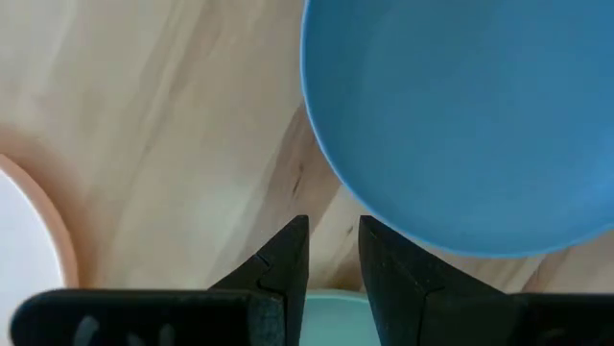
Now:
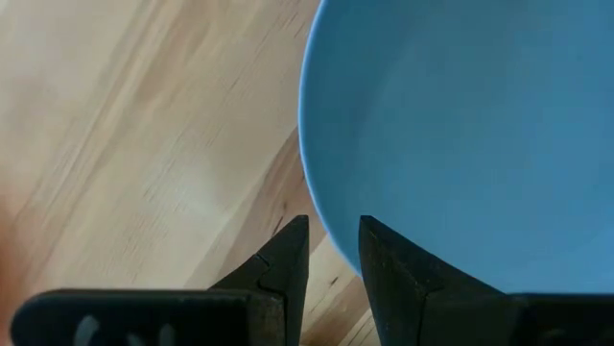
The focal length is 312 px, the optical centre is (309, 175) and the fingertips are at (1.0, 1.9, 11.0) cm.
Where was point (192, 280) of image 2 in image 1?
[222, 255]
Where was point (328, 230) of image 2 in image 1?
[343, 180]
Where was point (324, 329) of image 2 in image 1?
[347, 275]
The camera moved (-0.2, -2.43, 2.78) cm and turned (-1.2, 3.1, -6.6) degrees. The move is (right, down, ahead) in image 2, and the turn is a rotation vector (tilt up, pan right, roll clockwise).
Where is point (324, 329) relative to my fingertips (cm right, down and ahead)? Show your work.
Same point in image 1: (347, 275)
Lens distortion: small
Corrected for the turn = (347, 275) rotated by (1.2, -3.1, 6.6) degrees = (319, 270)
Shift in y = 270 - 329 = -59 px
Pixels from centre = 270 - 175 = 95 px
Depth = (focal length * move down - pixels from centre * move ahead) / shift = (312 * (-2.43) - 95 * 2.78) / (-59) = (-758.16 - 264.1) / (-59) = -1022.26 / (-59) = 17.3 cm
Right of the camera = (x - centre x) * depth / focal length = (324 - 309) * 17.3 / 312 = 0.8 cm
Down from the camera = (y - centre y) * depth / focal length = (329 - 175) * 17.3 / 312 = 8.5 cm
Offset = (right, down, depth) - fingertips = (0.8, 8.5, 17.3) - (1.0, 1.9, 11.0) = (-0.2, 6.6, 6.3) cm
Would closing now pinch that exact spot? no
